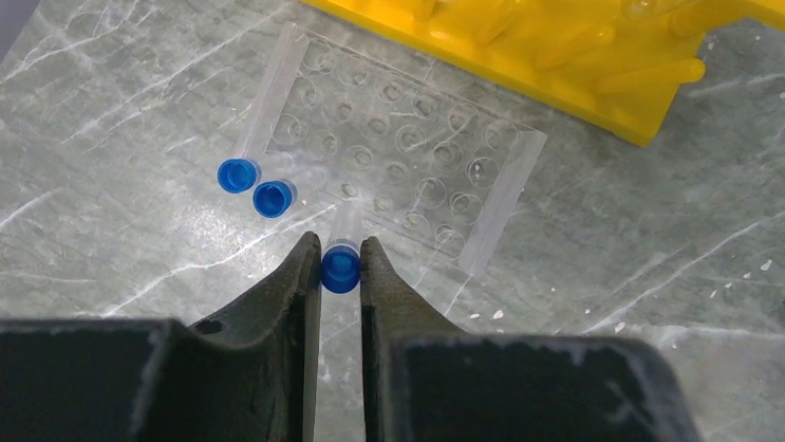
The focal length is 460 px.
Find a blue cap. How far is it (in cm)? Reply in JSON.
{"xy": [340, 264], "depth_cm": 13.1}
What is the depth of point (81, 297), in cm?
27.2
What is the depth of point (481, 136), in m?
0.24
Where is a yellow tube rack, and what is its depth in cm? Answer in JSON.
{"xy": [537, 8], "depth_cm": 22.2}
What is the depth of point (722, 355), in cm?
25.0
